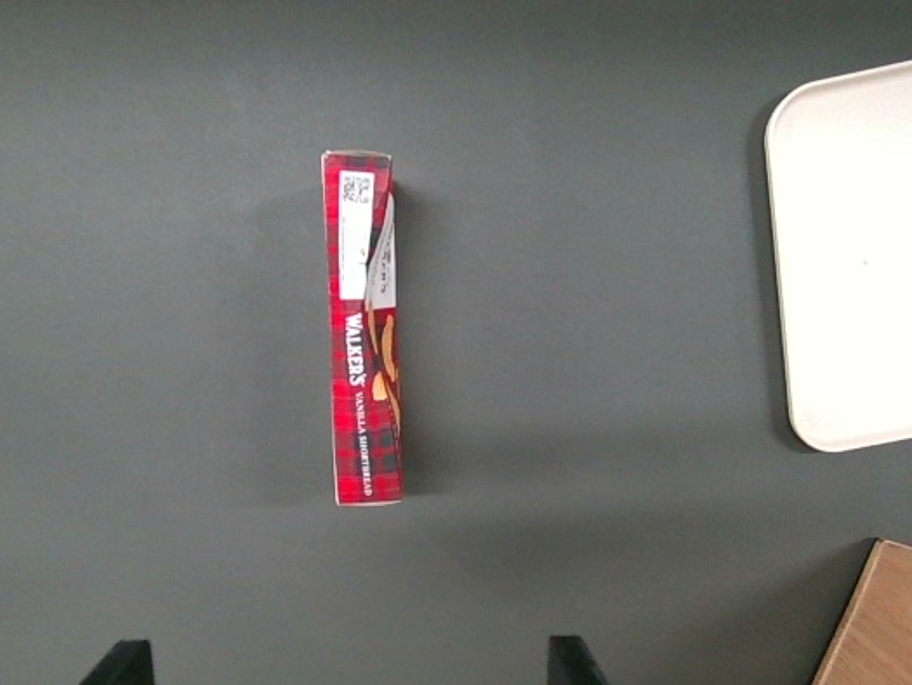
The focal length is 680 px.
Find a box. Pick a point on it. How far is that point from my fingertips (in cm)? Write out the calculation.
Where the fingertips would meet: pixel (345, 642), depth ≈ 16.3 cm
Box: pixel (353, 174), depth ≈ 38.7 cm
Forward = object depth − fingertip depth = 38.7 − 16.3 = 22.4 cm
Right of the fingertips ≈ -1.2 cm
Down from the fingertips ≈ -19.7 cm
Distance = √(forward² + right² + down²) = √(22.4² + (-1.2)² + (-19.7)²) = 29.9 cm
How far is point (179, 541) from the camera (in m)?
0.539
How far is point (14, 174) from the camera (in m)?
0.484
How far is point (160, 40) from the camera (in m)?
0.466
